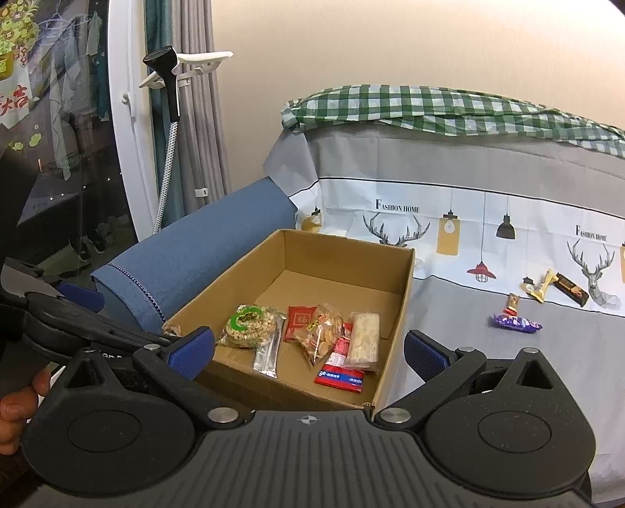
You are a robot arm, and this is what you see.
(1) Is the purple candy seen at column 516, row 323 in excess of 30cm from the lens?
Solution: Yes.
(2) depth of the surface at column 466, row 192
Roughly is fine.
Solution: 70cm.
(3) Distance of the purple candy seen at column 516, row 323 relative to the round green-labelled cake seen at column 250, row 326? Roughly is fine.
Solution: 49cm.
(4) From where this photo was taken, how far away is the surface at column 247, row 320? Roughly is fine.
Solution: 46cm.
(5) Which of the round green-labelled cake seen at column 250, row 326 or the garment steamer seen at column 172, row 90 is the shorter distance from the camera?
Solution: The round green-labelled cake.
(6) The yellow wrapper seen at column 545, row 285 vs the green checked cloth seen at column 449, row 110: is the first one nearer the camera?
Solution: Yes.
